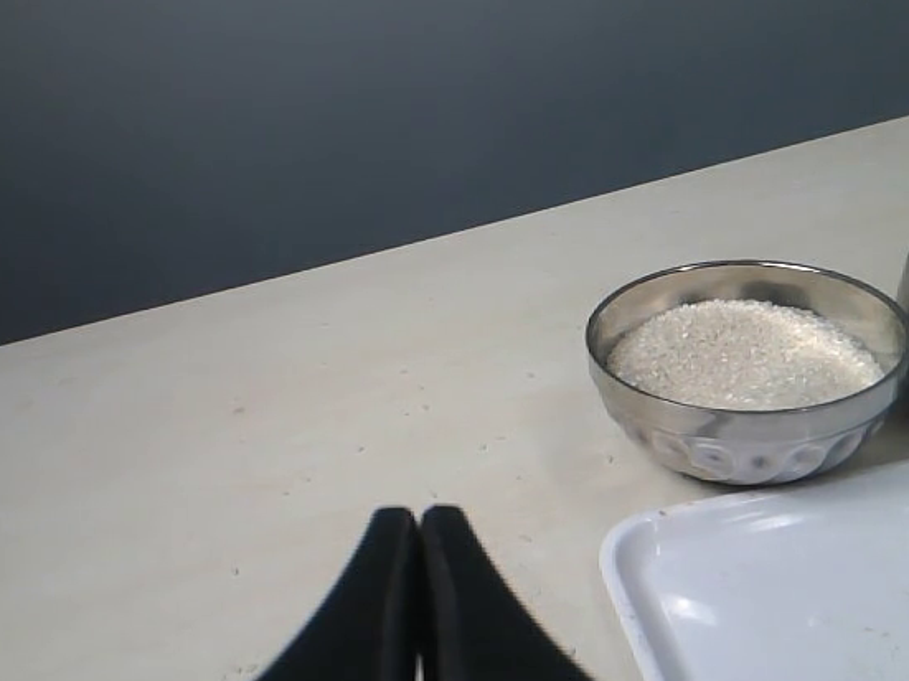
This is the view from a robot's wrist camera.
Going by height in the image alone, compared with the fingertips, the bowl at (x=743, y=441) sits higher.
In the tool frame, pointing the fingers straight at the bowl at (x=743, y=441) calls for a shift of 0.144 m to the right and 0.089 m down.
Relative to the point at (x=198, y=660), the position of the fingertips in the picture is higher.
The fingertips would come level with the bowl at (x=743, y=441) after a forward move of 0.218 m.
